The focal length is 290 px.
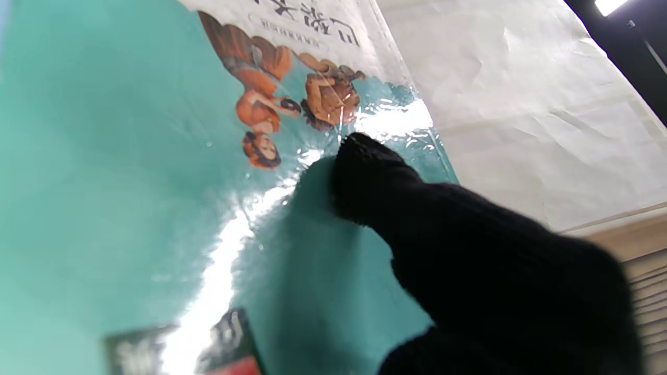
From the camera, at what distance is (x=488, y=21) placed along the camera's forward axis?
68.1cm

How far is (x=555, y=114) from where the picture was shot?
60.1 cm

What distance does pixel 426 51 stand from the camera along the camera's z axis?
0.628 m

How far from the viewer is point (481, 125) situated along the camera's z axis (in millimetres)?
567

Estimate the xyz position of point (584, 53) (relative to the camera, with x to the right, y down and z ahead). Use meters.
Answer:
(0.640, -0.325, 0.680)

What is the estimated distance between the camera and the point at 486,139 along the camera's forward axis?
0.557 metres

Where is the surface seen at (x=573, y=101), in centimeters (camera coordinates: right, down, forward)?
(55.8, -18.8, 62.1)

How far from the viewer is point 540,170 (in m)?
0.547

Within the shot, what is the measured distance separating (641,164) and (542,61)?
0.297 m

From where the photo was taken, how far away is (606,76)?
661mm

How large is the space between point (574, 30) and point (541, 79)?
0.221 m

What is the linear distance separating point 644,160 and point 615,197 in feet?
0.430

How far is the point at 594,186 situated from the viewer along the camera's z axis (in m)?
0.550

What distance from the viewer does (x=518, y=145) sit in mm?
561

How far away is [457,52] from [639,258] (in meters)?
0.527

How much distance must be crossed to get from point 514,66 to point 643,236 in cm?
41.5

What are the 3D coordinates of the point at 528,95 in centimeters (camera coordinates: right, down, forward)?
(44.6, -19.7, 60.9)

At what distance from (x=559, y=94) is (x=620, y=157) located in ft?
0.582
